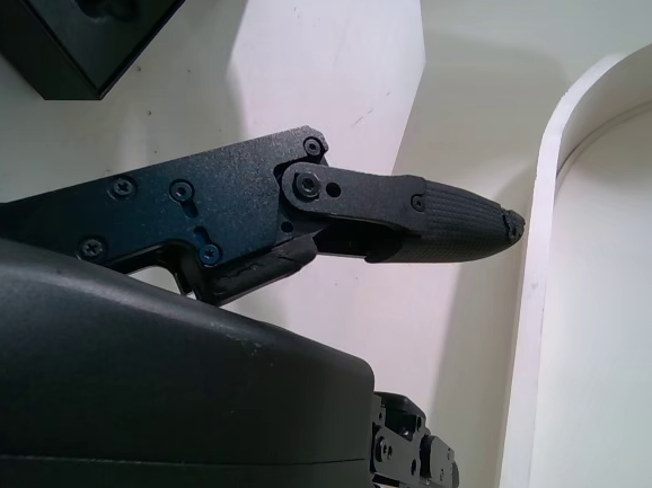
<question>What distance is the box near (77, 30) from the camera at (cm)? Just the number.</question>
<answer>19.1</answer>
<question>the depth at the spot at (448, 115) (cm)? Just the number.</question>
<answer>122.3</answer>
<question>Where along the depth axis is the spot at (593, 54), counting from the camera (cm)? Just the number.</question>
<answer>123.6</answer>
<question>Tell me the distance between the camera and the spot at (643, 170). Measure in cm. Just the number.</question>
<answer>97.8</answer>
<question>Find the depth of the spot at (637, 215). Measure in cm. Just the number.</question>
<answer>91.2</answer>
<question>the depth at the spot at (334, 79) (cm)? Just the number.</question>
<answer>53.6</answer>
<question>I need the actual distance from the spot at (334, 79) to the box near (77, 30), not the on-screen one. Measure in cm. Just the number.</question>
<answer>38.0</answer>
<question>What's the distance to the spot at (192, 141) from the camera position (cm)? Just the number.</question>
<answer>32.1</answer>
